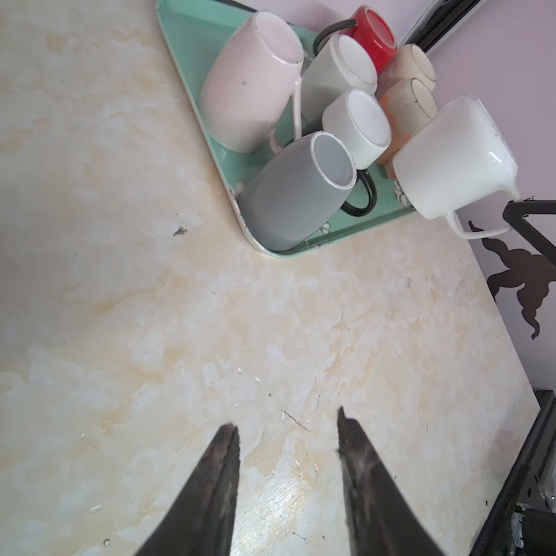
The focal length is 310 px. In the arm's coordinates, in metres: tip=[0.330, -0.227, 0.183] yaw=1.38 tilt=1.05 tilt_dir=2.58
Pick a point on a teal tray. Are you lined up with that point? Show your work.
Teal tray: at (199, 24)
Going straight down, the gripper lands at: (155, 440)
Error right in the image ~ -0.030 m, after correcting for the viewing angle (in raw pixels, the point is right of the landing spot)
Error up in the image ~ 0.410 m
Image right, in the arm's axes = (cos(yaw), sin(yaw)) = (cos(1.38), sin(1.38)) = (0.190, 0.982)
Image up, in the arm's axes = (-sin(yaw), cos(yaw)) = (-0.982, 0.190)
Move = error right * image right + error up * image up = -0.030 * (0.190, 0.982) + 0.410 * (-0.982, 0.190) = (-0.408, 0.048) m
New position = tip + move = (0.330, -0.227) + (-0.408, 0.048) = (-0.078, -0.179) m
Distance to move = sqrt((-0.408)**2 + 0.048**2) = 0.411 m
Lined up (within 0.02 m)? 0.411 >= 0.02, so no
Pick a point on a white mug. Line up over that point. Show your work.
White mug: at (456, 163)
Going straight down, the gripper lands at: (155, 440)
Error right in the image ~ 0.194 m
Error up in the image ~ 0.212 m
Image right, in the arm's axes = (cos(yaw), sin(yaw)) = (cos(1.38), sin(1.38)) = (0.190, 0.982)
Image up, in the arm's axes = (-sin(yaw), cos(yaw)) = (-0.982, 0.190)
Move = error right * image right + error up * image up = 0.194 * (0.190, 0.982) + 0.212 * (-0.982, 0.190) = (-0.171, 0.231) m
New position = tip + move = (0.330, -0.227) + (-0.171, 0.231) = (0.159, 0.004) m
Distance to move = sqrt((-0.171)**2 + 0.231**2) = 0.287 m
Lined up before the move (within 0.02 m)? 0.287 >= 0.02, so no
